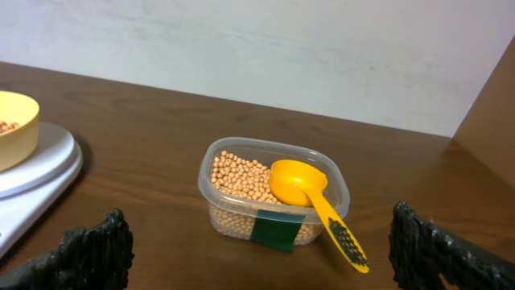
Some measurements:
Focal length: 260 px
What forward distance along the gripper's axis separates the fingertips from the yellow scoop? -> 6.7in
What forward distance along the gripper's axis separates the fingertips from the scale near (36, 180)? -> 5.9in
What forward distance along the gripper's axis separates the fingertips from the bowl near (18, 105)? -> 8.6in
distance left right from fingers to the bowl near (18, 105)? -> 10.9in left
Please report the left/right offset of the yellow scoop from the gripper. -> 1.8in right
